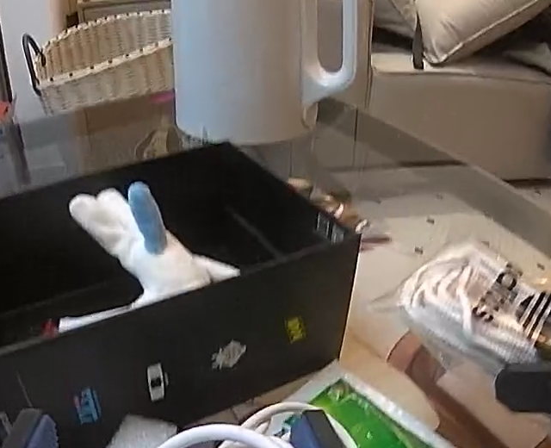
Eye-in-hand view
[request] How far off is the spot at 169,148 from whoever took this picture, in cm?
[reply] Its depth is about 49.5 cm.
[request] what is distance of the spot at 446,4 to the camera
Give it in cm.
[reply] Around 126.1 cm.
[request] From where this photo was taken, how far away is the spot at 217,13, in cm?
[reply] Somewhere near 44.3 cm.
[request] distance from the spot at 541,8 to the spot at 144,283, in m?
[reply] Somewhere around 1.423 m.
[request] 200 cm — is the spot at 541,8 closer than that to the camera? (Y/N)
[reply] Y
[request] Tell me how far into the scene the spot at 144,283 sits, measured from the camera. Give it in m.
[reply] The spot at 144,283 sits about 0.240 m away.
